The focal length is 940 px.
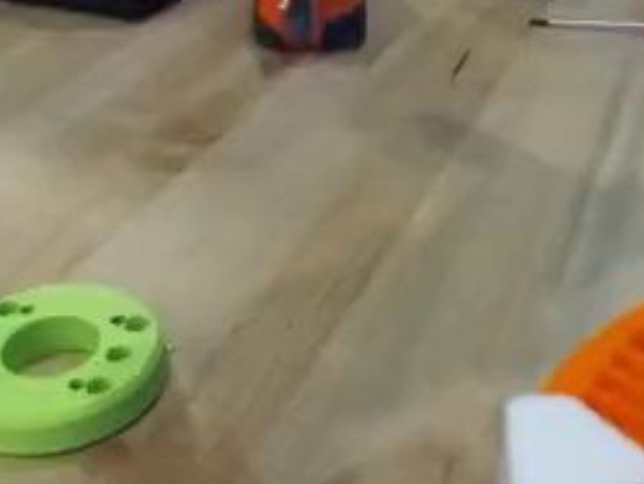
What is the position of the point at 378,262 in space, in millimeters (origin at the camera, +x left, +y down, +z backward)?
(-29, 11, -480)

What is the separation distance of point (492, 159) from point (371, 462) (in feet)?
0.837

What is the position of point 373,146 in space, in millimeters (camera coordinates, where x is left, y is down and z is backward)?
(-33, -58, -581)

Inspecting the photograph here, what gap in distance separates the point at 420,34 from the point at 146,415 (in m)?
0.428

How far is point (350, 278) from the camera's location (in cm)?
47.1

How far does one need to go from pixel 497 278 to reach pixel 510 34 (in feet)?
1.055

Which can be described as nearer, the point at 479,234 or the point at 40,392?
the point at 40,392

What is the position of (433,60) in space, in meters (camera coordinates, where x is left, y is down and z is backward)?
(-0.082, -0.131, -0.687)

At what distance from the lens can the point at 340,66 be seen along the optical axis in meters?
0.679

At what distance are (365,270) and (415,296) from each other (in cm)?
3.2

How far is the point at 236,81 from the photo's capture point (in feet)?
2.163

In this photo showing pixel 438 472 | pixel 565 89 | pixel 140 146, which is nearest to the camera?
pixel 438 472

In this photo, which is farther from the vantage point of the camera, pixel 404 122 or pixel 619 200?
pixel 404 122

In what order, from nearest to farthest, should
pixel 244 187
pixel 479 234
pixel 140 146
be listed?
pixel 479 234
pixel 244 187
pixel 140 146

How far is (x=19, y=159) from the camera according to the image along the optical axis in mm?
576

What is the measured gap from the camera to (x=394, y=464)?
14.45 inches

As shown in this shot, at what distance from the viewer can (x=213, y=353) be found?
428mm

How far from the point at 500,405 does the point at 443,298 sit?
0.255 feet

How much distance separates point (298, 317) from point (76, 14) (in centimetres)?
40.8

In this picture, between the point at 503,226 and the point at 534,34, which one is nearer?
the point at 503,226

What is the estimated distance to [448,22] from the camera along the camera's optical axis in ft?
2.454

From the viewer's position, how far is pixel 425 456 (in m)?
0.370

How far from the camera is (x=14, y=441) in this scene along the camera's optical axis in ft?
1.226
